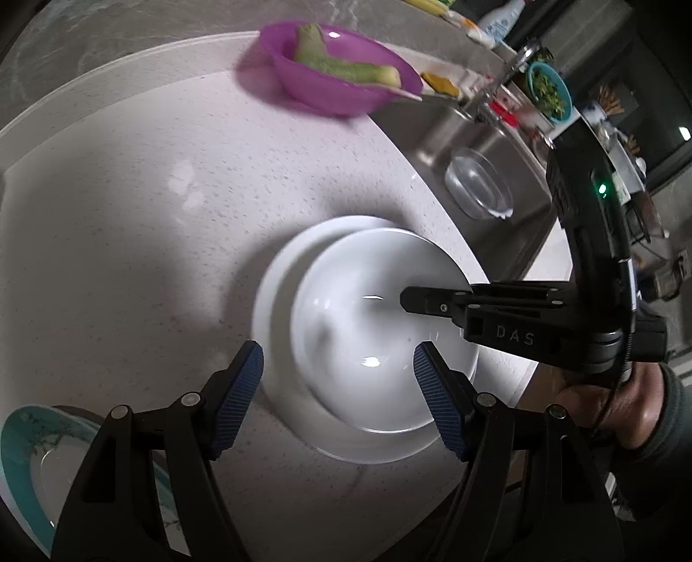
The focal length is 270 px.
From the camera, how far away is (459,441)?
6.2 cm

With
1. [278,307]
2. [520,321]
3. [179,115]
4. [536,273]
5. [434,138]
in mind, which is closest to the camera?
[520,321]

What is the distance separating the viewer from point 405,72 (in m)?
0.298

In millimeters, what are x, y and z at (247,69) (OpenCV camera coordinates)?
(-125, -288, 271)

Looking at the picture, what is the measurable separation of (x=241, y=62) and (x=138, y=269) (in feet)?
1.009

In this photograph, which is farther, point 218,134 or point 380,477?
point 218,134

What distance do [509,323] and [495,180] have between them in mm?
839

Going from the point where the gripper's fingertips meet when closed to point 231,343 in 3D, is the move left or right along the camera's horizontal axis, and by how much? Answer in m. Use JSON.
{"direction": "left", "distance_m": 0.069}

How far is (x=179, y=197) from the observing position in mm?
182

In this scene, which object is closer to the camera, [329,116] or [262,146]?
[262,146]

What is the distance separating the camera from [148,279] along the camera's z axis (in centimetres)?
15.3

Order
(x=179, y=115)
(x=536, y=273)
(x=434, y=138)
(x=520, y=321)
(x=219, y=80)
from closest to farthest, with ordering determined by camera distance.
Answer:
(x=520, y=321)
(x=179, y=115)
(x=219, y=80)
(x=536, y=273)
(x=434, y=138)

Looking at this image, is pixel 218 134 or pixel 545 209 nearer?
pixel 218 134

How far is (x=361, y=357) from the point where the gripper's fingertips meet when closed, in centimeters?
5.6

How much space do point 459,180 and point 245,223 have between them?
2.268ft

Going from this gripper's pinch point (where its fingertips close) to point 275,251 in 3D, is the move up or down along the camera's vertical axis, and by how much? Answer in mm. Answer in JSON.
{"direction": "up", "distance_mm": 55}

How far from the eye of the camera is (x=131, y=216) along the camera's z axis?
6.30 inches

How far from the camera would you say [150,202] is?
17.0cm

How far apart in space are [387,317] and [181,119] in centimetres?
27.9

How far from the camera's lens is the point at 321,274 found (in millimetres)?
162

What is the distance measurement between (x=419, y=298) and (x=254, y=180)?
0.166m

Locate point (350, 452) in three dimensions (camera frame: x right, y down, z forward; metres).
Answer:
(0.007, 0.104, 0.135)

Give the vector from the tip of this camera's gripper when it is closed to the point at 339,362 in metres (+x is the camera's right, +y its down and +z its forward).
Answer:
(0.001, 0.021, 0.042)

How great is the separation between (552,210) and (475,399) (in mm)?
946

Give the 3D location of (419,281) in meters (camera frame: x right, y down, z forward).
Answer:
(0.060, 0.002, 0.190)

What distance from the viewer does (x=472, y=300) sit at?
15.5 centimetres

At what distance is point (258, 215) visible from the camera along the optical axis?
0.663 ft
